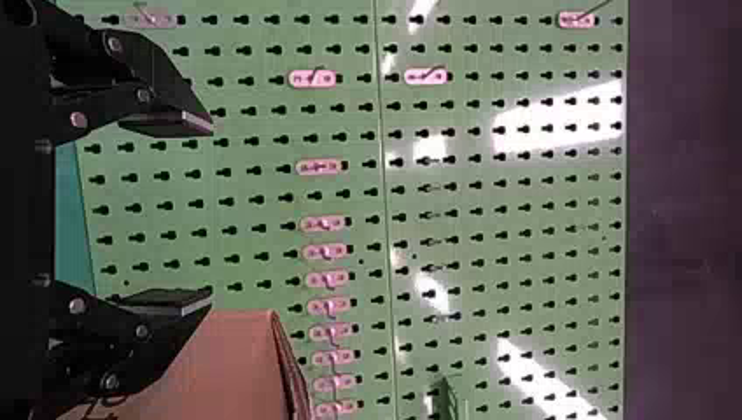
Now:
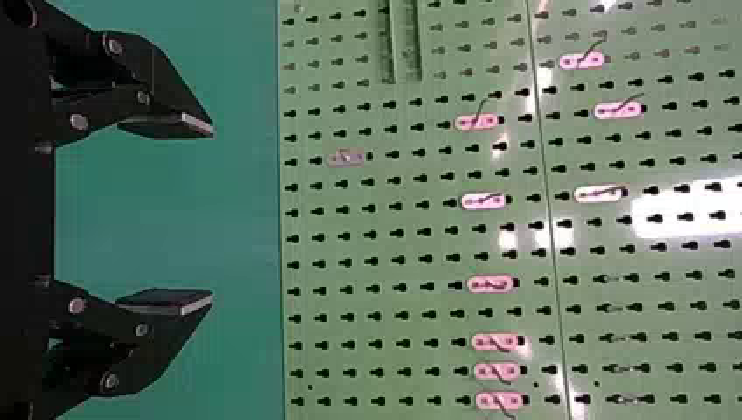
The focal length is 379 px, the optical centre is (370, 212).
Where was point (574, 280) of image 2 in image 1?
[400, 162]
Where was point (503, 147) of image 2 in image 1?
[336, 25]
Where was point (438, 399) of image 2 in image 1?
[267, 282]
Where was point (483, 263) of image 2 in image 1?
[313, 146]
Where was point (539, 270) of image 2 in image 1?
[367, 152]
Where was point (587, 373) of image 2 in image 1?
[406, 248]
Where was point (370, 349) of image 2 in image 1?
[193, 237]
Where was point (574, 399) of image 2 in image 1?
[395, 272]
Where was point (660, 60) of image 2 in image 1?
out of view
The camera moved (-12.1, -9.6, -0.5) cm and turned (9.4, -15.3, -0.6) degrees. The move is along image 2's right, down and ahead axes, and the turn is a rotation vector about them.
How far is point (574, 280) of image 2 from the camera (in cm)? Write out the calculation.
Match in image 1: (400, 162)
Lens distortion: small
Without the rotation = (400, 162) rotated by (-9.4, 15.3, 0.6) degrees = (506, 225)
Parallax in x = 506 − 574 = -68 px
Pixels from centre = 506 − 370 = 136 px
Depth = (focal length × move right − pixels from centre × move ahead) ÷ parallax = (379 × (-12.1) − 136 × (-0.5)) ÷ (-68) = (-4585.9 − (-68)) ÷ (-68) = -4517.9 ÷ (-68) = 66.4 cm
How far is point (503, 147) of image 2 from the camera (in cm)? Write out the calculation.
Match in image 1: (336, 25)
Lens distortion: small
Without the rotation = (336, 25) rotated by (-9.4, 15.3, 0.6) degrees = (439, 96)
Parallax in x = 439 − 503 = -64 px
Pixels from centre = 439 − 370 = 69 px
Depth = (focal length × move right − pixels from centre × move ahead) ÷ parallax = (379 × (-12.1) − 69 × (-0.5)) ÷ (-64) = (-4585.9 − (-34.5)) ÷ (-64) = -4551.4 ÷ (-64) = 71.1 cm
